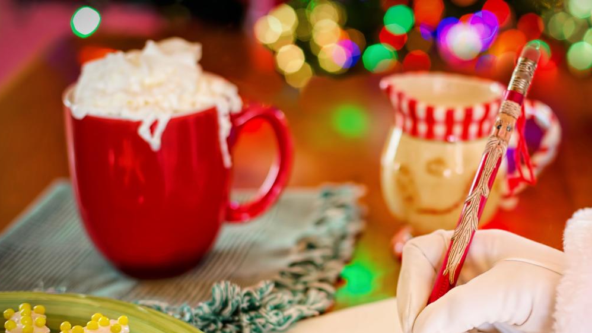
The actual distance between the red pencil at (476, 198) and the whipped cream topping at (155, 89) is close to 193 millimeters.
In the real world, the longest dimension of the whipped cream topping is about 90 millimeters.
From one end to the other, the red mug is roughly 124 millimeters.
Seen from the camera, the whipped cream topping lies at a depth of 577 millimeters.
